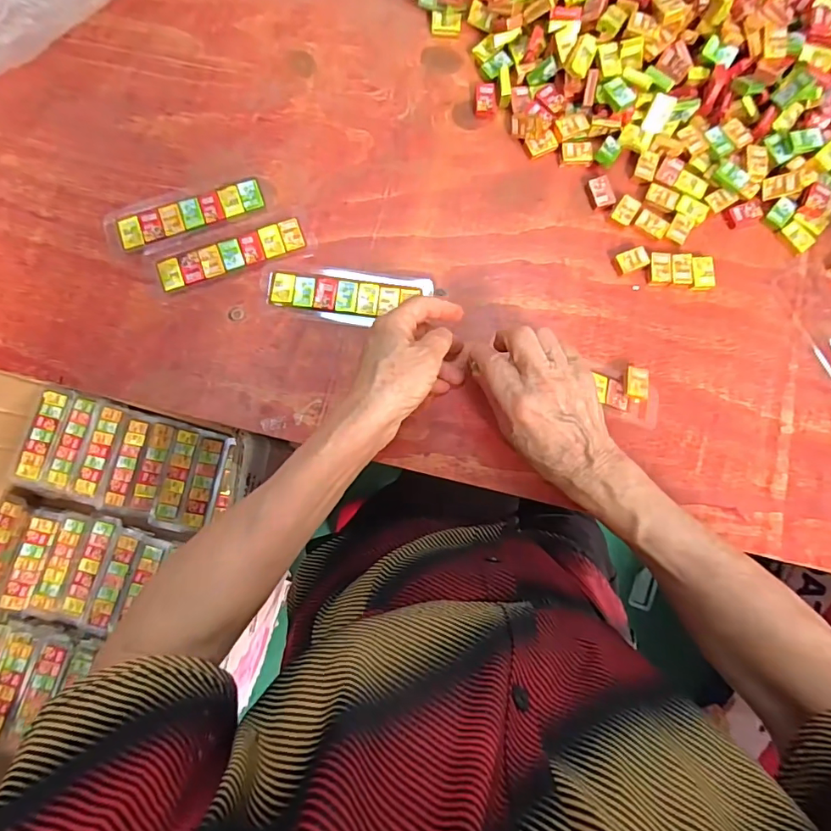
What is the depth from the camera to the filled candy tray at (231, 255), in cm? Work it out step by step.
Edge pixels: (158, 279), (302, 231)
True size across the view ≈ 12.4 cm
Apparent size = √((302 - 158)² + (279 - 231)²) = 152 px
Focal length ≈ 480 px
Distance = focal length · true size / apparent size = 480 · 12.4 / 152 = 39.2 cm
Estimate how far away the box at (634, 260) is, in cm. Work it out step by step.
Edge pixels: (615, 266), (649, 254)
True size across the view ≈ 2.9 cm
Apparent size = √((649 - 615)² + (266 - 254)²) = 36 px
Distance = focal length · true size / apparent size = 480 · 2.9 / 36 = 38.7 cm
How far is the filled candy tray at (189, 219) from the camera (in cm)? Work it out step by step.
Edge pixels: (117, 237), (262, 192)
True size across the view ≈ 12.6 cm
Apparent size = √((262 - 117)² + (237 - 192)²) = 152 px
Distance = focal length · true size / apparent size = 480 · 12.6 / 152 = 39.8 cm
